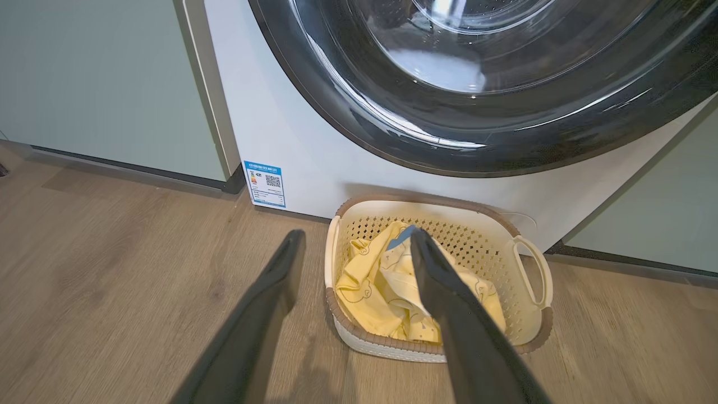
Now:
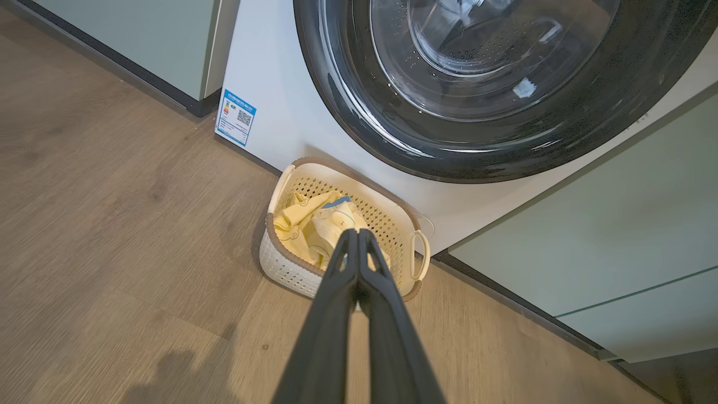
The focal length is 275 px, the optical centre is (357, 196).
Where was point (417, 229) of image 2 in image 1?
[515, 234]
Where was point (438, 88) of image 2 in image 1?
[477, 55]
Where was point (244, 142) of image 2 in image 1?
[283, 204]
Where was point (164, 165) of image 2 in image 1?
[216, 257]
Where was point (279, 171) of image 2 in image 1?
[328, 221]
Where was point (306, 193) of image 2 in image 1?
[364, 234]
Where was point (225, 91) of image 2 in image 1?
[245, 162]
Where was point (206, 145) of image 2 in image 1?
[249, 219]
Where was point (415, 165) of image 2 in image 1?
[480, 164]
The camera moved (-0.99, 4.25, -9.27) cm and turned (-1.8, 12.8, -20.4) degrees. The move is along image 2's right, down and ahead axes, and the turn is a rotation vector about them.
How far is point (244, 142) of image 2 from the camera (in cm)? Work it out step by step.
Match in image 1: (283, 204)
Lens distortion: small
Without the rotation = (283, 204) rotated by (1.8, -12.8, 20.4) degrees = (217, 156)
Parallax in x = 217 - 244 = -27 px
Pixels from centre = 217 - 357 = -140 px
Depth = (focal length × move right - pixels from centre × move ahead) / parallax = (275 × (-0.99) - (-140) × (-9.27)) / (-27) = (-272.25 - 1297.8) / (-27) = -1570.05 / (-27) = 58.1 cm
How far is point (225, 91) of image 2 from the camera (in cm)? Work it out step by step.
Match in image 1: (245, 162)
Lens distortion: small
Without the rotation = (245, 162) rotated by (1.8, -12.8, 20.4) degrees = (189, 95)
Parallax in x = 189 - 225 = -36 px
Pixels from centre = 189 - 357 = -168 px
Depth = (focal length × move right - pixels from centre × move ahead) / parallax = (275 × (-0.99) - (-168) × (-9.27)) / (-36) = (-272.25 - 1557.36) / (-36) = -1829.61 / (-36) = 50.8 cm
